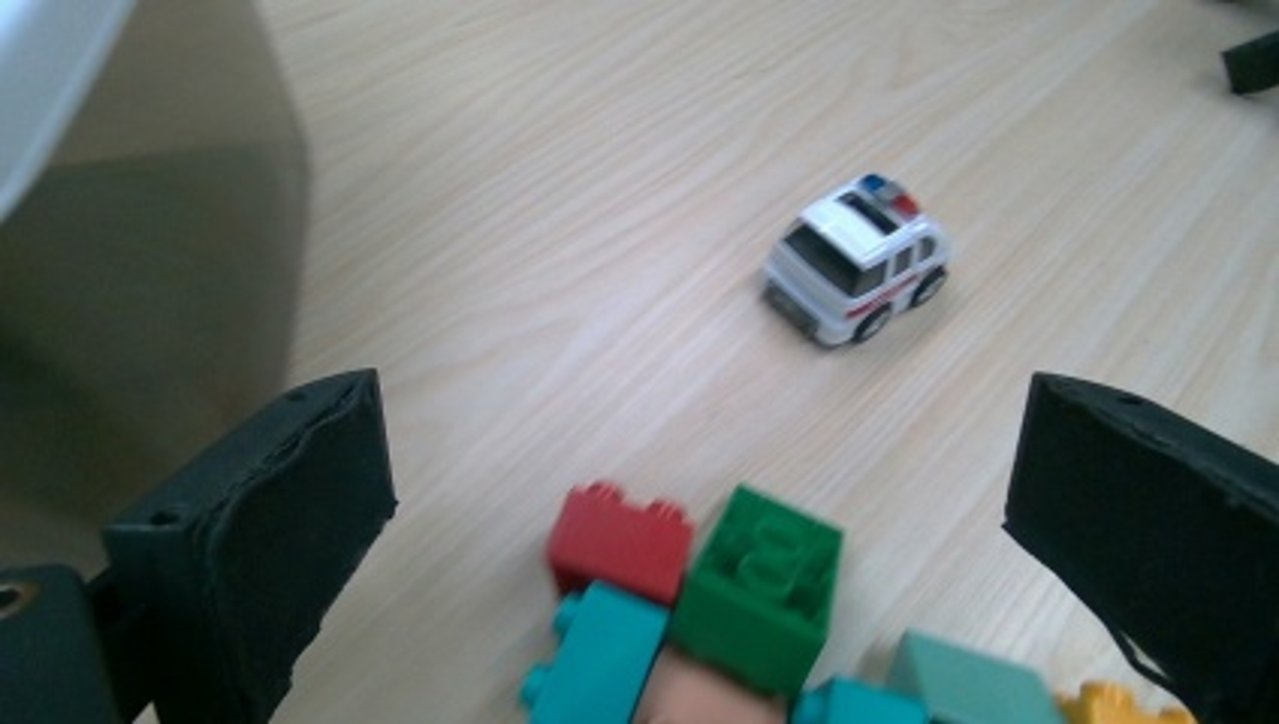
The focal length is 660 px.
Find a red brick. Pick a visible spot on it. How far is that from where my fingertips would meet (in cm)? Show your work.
Where the fingertips would meet: at (698, 399), depth: about 11.2 cm
Red brick: at (619, 538), depth: about 15.2 cm
Ahead = object depth - fingertip depth = 15.2 - 11.2 = 4.0 cm
Right of the fingertips: about -1.4 cm
Down from the fingertips: about 3.5 cm
Total distance = sqrt(ahead^2 + right^2 + down^2) = sqrt(4.0^2 + (-1.4)^2 + 3.5^2) = 5.5 cm
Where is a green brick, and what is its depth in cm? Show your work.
Position in the image: (761, 583)
Opposite edges: (697, 561), (827, 626)
Size in pixels = sqrt((827 - 697)^2 + (626 - 561)^2) = 145 px
True size: about 3.1 cm
Distance from the camera = focal length * true size / size in pixels = 660 * 3.1 / 145 = 14.1 cm
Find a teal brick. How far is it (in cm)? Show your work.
Position in the image: (598, 668)
Opposite edges: (556, 648), (643, 683)
Size in pixels = sqrt((643 - 556)^2 + (683 - 648)^2) = 94 px
True size: about 2.0 cm
Distance from the camera = focal length * true size / size in pixels = 660 * 2.0 / 94 = 14.0 cm
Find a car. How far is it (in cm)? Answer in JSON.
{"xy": [858, 276], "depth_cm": 19.9}
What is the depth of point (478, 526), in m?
0.18
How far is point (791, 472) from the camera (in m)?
0.20
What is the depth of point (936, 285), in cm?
23.0
